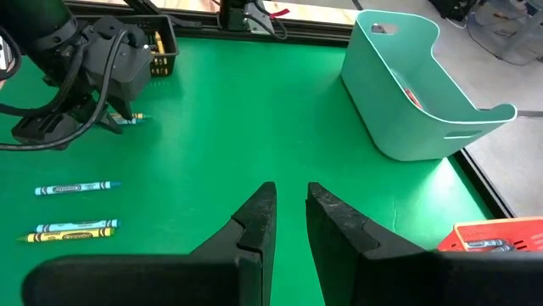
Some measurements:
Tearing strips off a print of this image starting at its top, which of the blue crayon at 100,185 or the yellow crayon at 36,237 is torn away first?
the blue crayon
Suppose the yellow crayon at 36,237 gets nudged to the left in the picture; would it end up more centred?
no
